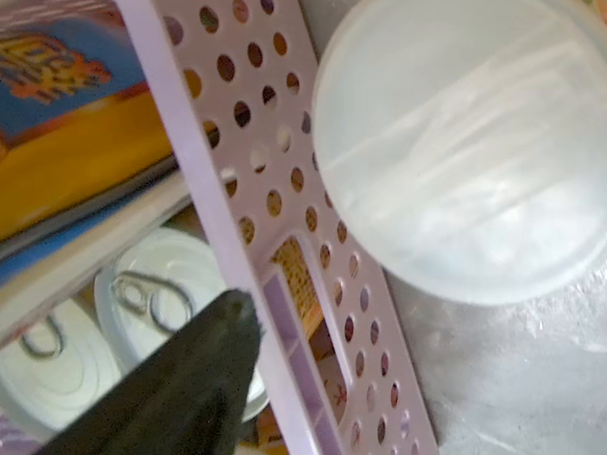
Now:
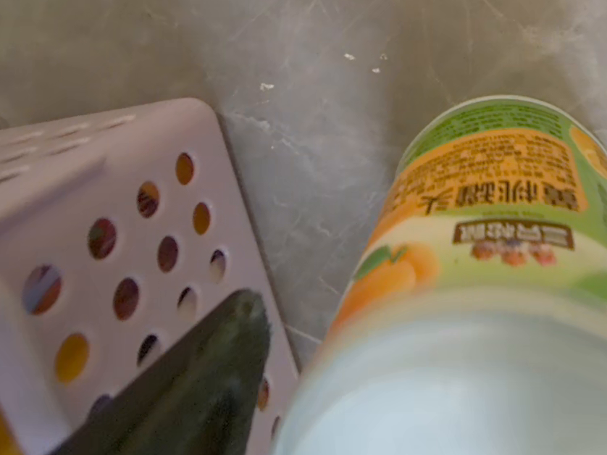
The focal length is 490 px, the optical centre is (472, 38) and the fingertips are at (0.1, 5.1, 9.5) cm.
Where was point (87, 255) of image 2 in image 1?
[199, 24]
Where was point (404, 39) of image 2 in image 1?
out of view
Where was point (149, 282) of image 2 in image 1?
[242, 66]
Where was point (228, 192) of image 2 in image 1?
[300, 35]
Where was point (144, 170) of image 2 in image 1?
out of view
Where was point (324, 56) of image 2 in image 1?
out of view
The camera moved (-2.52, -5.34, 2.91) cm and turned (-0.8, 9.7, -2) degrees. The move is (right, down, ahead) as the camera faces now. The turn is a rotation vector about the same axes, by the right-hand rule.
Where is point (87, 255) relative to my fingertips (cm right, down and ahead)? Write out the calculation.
In image 1: (199, 24)
Lens distortion: small
Without the rotation = (199, 24) rotated by (0.8, -9.7, 2) degrees = (78, 3)
Parallax in y = 3 - 255 = -252 px
Pixels from centre = 3 - 38 = -35 px
Depth = (focal length * move down - pixels from centre * move ahead) / parallax = (490 * (-5.34) - (-35) * 2.91) / (-252) = (-2616.6 - (-101.85)) / (-252) = -2514.75 / (-252) = 10.0 cm
Right of the camera ≈ -7.9 cm
Down from the camera ≈ 4.1 cm
From the fingertips = (right, down, depth) - fingertips = (-7.9, 4.1, 10.0) - (0.1, 5.1, 9.5) = (-8.0, -1.0, 0.5) cm
Would closing now pinch that exact spot? no
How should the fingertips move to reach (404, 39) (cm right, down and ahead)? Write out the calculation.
In image 1: out of view, so can't triangulate
Depth by eye ≈ 15.3 cm
Right of the camera = (x - centre x) * depth / focal length = (404 - 472) * 15.3 / 490 = -2.1 cm
Down from the camera = (y - centre y) * depth / focal length = (39 - 38) * 15.3 / 490 = 0.0 cm
From the fingertips = (right, down, depth) - fingertips = (-2.1, 0.0, 15.3) - (0.1, 5.1, 9.5) = (-2.2, -5.1, 5.8) cm
Would closing now pinch that exact spot? no
